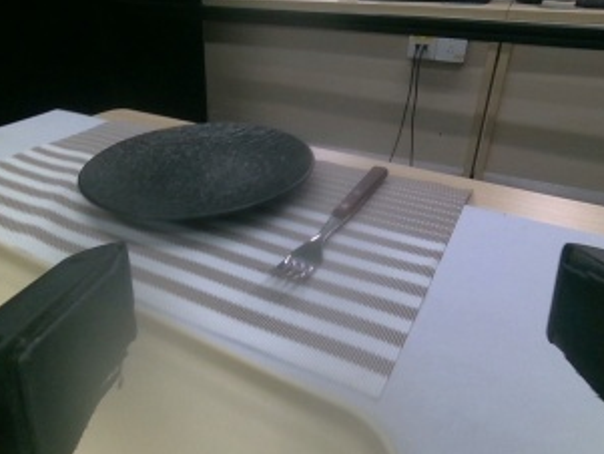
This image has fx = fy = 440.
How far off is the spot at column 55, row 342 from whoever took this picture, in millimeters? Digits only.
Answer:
61
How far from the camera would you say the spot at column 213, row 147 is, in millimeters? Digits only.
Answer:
454
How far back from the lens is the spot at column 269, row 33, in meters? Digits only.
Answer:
1.535
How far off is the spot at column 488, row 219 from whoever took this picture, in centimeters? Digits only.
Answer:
35.3
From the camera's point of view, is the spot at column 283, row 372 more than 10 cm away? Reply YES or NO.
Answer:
YES
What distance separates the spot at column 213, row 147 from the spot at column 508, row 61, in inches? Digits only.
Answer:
45.9
